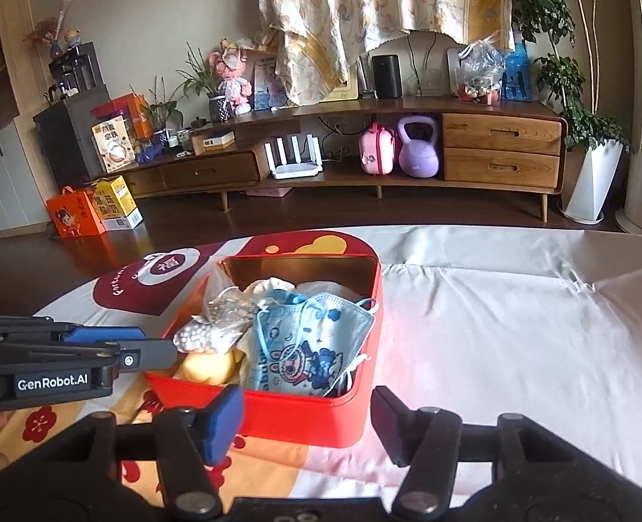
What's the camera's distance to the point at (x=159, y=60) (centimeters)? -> 181.9
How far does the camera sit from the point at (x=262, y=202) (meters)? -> 1.913
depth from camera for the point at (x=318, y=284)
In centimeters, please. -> 35.3
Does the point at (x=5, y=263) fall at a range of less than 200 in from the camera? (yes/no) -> yes
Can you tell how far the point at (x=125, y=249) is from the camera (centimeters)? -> 179.4
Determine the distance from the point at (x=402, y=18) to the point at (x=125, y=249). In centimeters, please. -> 170.7
